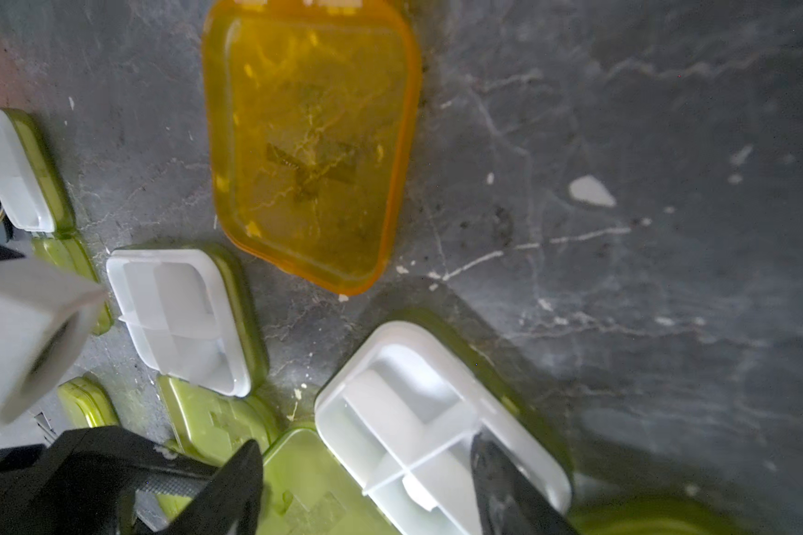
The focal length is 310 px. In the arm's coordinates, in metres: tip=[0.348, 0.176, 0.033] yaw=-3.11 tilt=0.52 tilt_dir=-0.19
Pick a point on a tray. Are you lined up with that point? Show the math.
Tray: at (417, 422)
Spot straight below the gripper: (387, 434)
Offset right in the image ≈ 0.007 m
Offset up in the image ≈ 0.002 m
Image right, in the arm's axes = (cos(yaw), sin(yaw)) = (cos(-3.11), sin(-3.11)) = (-1.000, -0.032)
Image up, in the arm's axes = (-sin(yaw), cos(yaw)) = (0.032, -1.000)
Move = offset right × image right + offset up × image up = 0.007 × (-1.000, -0.032) + 0.002 × (0.032, -1.000) = (-0.007, -0.002) m
Goal = tip + move = (0.348, 0.176) + (-0.007, -0.002) = (0.341, 0.174) m
Distance to move = √((-0.007)² + (-0.002)²) = 0.007 m
Lined up (within 0.02 m)? 0.007 < 0.02, so yes
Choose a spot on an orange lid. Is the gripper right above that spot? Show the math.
Orange lid: at (310, 158)
Spot straight below the gripper: (387, 434)
Offset right in the image ≈ -0.037 m
Offset up in the image ≈ 0.079 m
Image right, in the arm's axes = (cos(yaw), sin(yaw)) = (cos(-3.11), sin(-3.11)) = (-1.000, -0.032)
Image up, in the arm's axes = (-sin(yaw), cos(yaw)) = (0.032, -1.000)
Move = offset right × image right + offset up × image up = -0.037 × (-1.000, -0.032) + 0.079 × (0.032, -1.000) = (0.040, -0.078) m
Goal = tip + move = (0.348, 0.176) + (0.040, -0.078) = (0.388, 0.098) m
Distance to move = √(0.040² + (-0.078)²) = 0.088 m
Lined up (within 0.02 m)? 0.088 ≥ 0.02, so no
